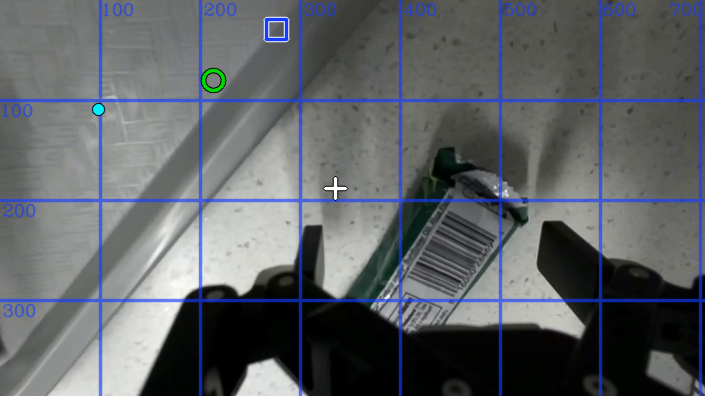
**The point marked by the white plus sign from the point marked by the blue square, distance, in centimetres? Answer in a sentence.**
Between the point marked by the white plus sign and the point marked by the blue square, the distance is 6.5 cm.

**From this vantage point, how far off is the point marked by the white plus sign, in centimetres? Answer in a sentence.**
Seen from the camera, the point marked by the white plus sign lies at a depth of 17.0 cm.

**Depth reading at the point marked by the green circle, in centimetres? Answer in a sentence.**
The camera is separated from the point marked by the green circle by 14.5 cm.

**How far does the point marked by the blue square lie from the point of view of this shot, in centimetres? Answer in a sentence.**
The point marked by the blue square appears at a camera distance of 14.2 cm.

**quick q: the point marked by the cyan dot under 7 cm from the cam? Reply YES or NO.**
NO.

